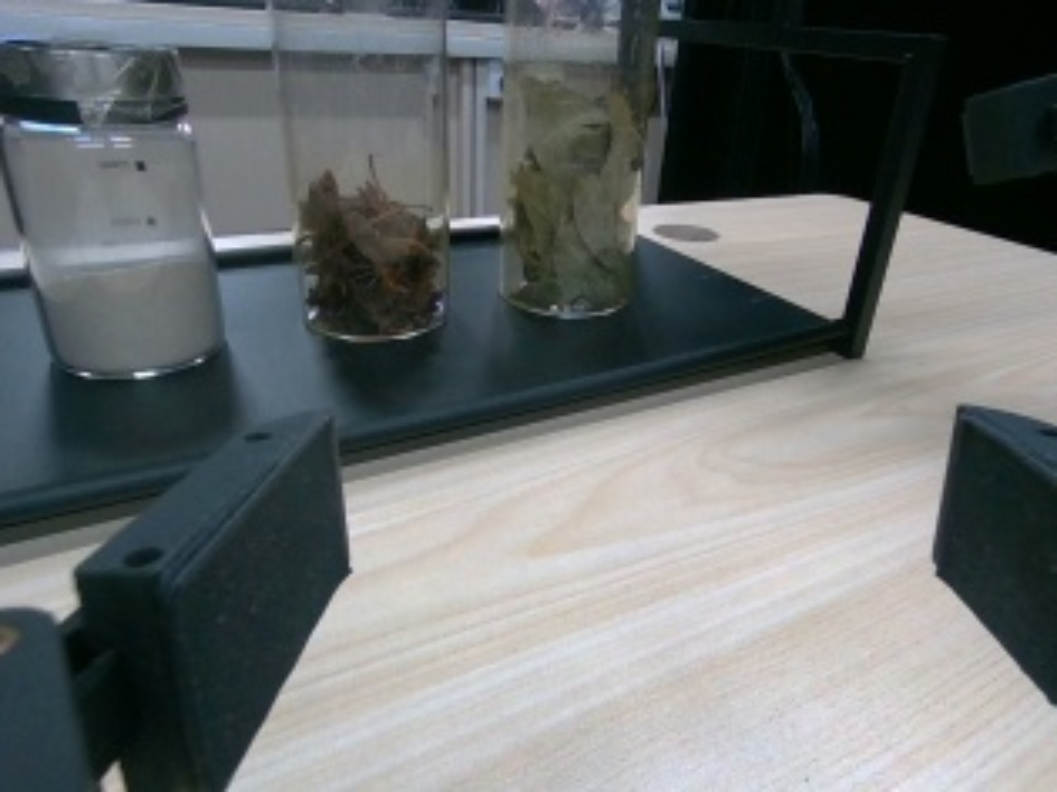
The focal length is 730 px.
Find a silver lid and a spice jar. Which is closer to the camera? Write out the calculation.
Silver lid: at (58, 78), depth ≈ 21.2 cm
Spice jar: at (360, 35), depth ≈ 24.9 cm
Depths: 21.2 < 24.9
Closer to the camera: silver lid
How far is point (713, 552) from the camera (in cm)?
20.9
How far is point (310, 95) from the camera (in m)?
0.26
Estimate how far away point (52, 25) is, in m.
1.22
